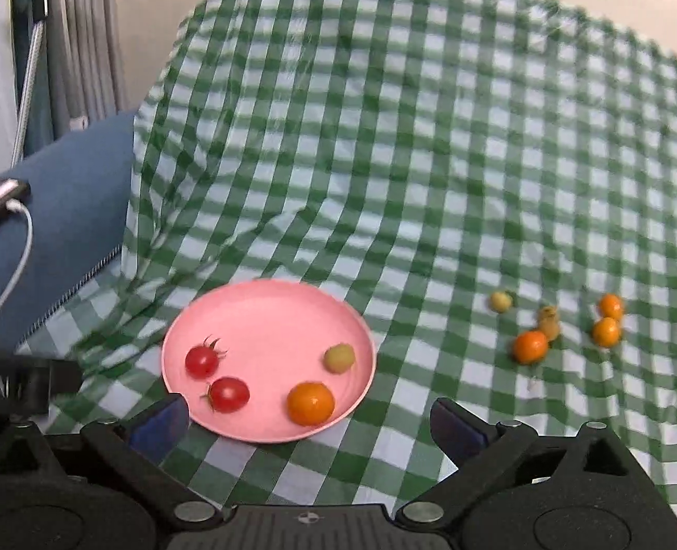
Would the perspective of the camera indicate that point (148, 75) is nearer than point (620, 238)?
No

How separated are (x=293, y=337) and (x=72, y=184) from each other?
31.4cm

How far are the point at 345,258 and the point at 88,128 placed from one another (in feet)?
1.452

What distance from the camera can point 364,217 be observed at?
1.953 ft

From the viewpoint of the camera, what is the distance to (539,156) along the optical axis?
55.6 centimetres

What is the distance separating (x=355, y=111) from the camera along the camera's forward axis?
0.610 m

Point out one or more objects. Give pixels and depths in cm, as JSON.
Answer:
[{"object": "pale green fruit", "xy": [340, 358], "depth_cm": 35.7}, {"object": "orange", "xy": [310, 403], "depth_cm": 30.0}, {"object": "green checked cloth", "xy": [418, 168], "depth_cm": 58.7}, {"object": "pink plate", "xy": [262, 319], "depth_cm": 40.7}]

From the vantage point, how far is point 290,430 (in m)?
0.305

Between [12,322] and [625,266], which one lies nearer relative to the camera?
[12,322]

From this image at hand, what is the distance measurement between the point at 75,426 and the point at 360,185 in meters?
0.515

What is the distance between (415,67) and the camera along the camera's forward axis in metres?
0.588

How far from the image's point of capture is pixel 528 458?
2.92 inches

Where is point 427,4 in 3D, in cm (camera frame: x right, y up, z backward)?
(16.7, 48.6, -56.0)

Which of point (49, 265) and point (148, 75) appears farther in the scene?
point (148, 75)

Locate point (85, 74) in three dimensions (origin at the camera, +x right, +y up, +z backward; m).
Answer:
(-0.642, 0.547, -0.759)

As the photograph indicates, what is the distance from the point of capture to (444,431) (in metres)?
0.118

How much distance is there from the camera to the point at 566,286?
485 mm

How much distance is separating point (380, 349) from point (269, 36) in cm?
58.3
